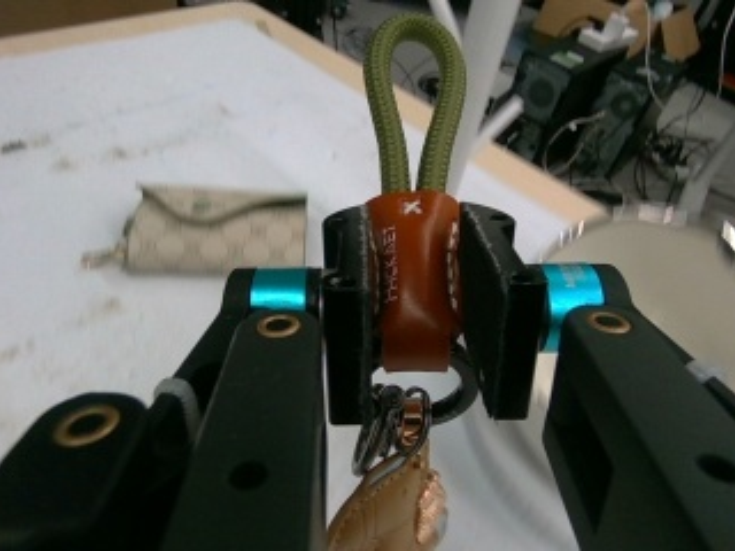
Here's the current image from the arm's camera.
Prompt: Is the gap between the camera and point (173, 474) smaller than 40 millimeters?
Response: Nope.

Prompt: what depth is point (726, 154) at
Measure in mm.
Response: Point (726, 154) sits about 1442 millimeters away.

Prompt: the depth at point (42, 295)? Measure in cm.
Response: Around 27 centimeters.

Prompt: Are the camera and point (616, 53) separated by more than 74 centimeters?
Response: Yep.

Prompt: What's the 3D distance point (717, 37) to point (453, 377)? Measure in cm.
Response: Close to 250 centimeters.

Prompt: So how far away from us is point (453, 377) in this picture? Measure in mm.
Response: Roughly 270 millimeters.

